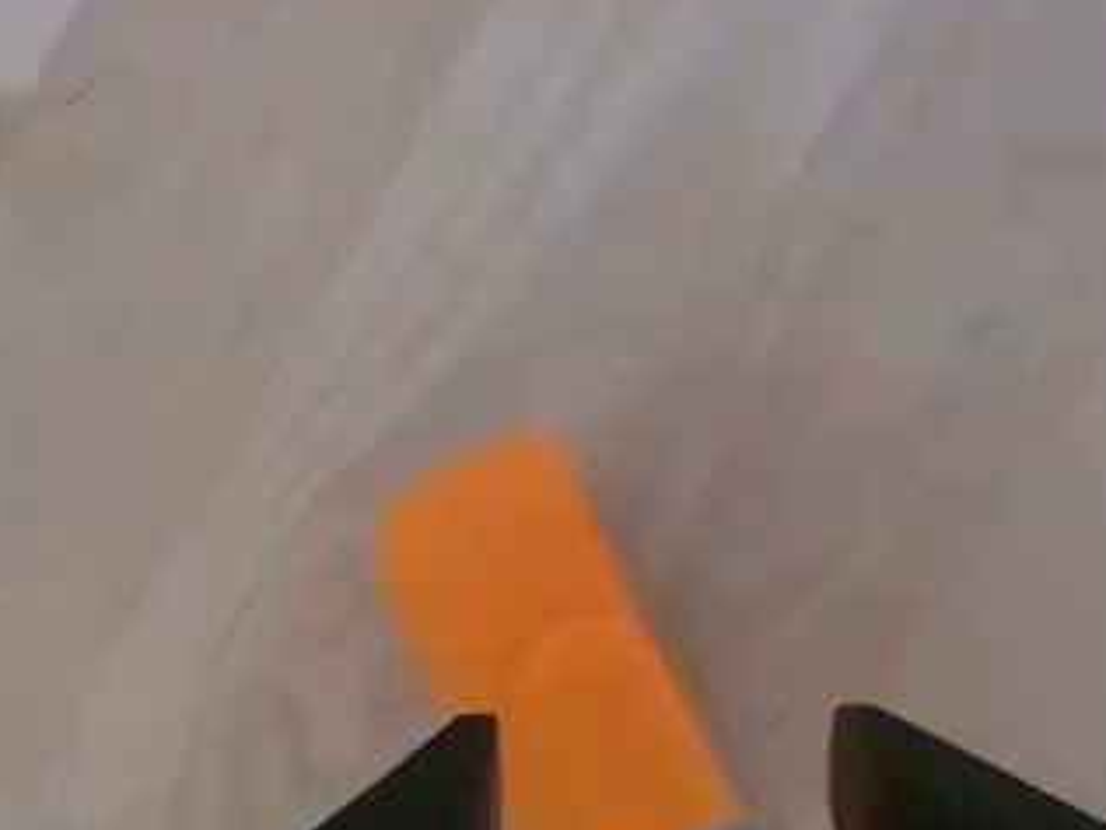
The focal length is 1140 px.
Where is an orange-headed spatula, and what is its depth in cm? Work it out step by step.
Position in the image: (540, 667)
Edges: (448, 711), (647, 615)
Size in pixels = √((647 - 448)² + (711 - 615)²) = 221 px
Real size ≈ 2.9 cm
Distance = focal length · real size / size in pixels = 1140 · 2.9 / 221 = 15.0 cm
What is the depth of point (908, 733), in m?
0.10
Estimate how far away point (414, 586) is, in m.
0.15
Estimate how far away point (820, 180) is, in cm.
14.3
